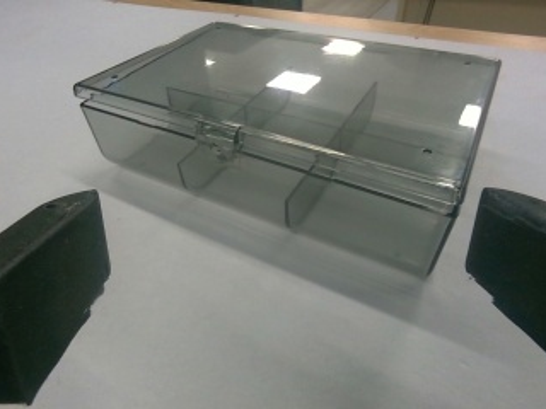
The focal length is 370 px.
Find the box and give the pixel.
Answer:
(284, 128)

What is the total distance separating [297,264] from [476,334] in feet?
0.238

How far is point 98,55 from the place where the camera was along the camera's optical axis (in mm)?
358

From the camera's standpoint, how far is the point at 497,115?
250 mm

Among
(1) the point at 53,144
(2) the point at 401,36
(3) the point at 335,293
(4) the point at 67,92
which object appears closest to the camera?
(3) the point at 335,293

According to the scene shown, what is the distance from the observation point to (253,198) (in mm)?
183

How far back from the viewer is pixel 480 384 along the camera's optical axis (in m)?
0.126

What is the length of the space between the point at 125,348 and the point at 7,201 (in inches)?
4.90

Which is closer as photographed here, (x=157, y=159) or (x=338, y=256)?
(x=338, y=256)

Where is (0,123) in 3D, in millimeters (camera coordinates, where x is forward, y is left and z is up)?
(265, 201, 60)

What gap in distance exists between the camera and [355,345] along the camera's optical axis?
136 millimetres

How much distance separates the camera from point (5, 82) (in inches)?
12.56

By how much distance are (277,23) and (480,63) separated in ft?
0.871

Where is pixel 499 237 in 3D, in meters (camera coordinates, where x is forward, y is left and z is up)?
(0.080, -0.048, -0.007)

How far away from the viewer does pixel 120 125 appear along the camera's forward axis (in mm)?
188

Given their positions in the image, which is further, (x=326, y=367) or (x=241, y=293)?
(x=241, y=293)

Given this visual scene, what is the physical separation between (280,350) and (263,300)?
0.072 feet

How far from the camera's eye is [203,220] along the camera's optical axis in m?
0.186
